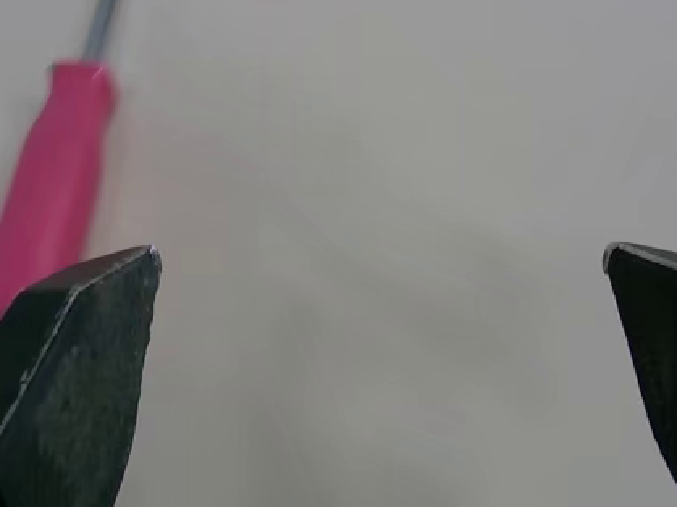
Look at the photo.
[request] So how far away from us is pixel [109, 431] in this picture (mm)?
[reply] I'd say 77 millimetres.
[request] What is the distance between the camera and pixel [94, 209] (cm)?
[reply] Its depth is about 18 centimetres.
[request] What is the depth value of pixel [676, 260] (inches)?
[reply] I'd say 3 inches.
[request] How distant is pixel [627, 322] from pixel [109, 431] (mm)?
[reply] Roughly 74 millimetres.
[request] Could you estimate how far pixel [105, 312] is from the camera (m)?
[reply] That's 0.08 metres.
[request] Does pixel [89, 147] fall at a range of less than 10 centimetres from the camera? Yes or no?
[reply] no
